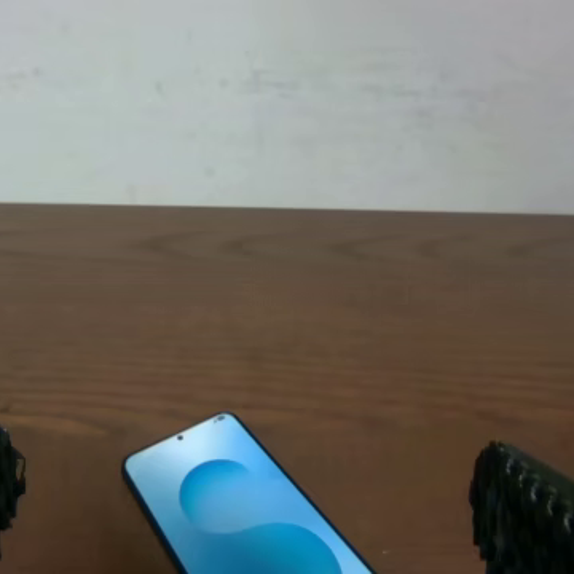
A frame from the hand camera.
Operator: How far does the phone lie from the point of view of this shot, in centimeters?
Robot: 26.2
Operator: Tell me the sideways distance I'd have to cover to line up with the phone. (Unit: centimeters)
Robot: 0.4 left
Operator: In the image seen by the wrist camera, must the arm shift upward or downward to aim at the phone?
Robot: down
